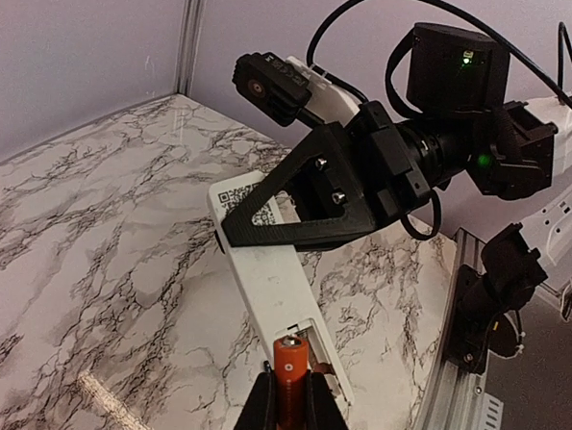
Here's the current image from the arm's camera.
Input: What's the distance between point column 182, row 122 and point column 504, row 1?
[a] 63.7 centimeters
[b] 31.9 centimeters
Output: [a]
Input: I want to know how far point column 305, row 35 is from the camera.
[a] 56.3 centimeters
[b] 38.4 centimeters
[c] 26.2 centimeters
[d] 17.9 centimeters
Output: [a]
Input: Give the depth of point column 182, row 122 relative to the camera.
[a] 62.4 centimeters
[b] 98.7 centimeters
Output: [a]
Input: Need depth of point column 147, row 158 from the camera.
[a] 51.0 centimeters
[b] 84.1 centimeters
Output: [a]
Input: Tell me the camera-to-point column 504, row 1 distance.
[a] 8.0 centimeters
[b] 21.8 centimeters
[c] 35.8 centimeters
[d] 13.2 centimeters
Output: [c]
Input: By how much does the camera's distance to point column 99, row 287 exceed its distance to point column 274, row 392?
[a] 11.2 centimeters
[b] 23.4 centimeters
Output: [b]
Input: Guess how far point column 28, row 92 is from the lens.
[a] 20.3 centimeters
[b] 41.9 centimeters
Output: [b]
